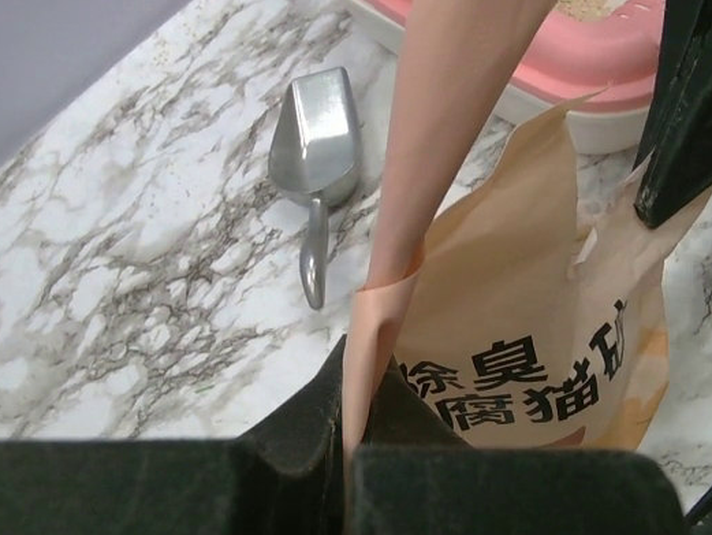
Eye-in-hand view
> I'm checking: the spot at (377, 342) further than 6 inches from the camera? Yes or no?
no
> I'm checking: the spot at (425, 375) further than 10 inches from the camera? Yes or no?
no
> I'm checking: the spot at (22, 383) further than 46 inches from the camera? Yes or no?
no
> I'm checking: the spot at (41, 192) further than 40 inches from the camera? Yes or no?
no
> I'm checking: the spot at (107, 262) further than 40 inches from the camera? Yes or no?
no
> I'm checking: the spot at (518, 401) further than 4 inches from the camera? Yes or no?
yes
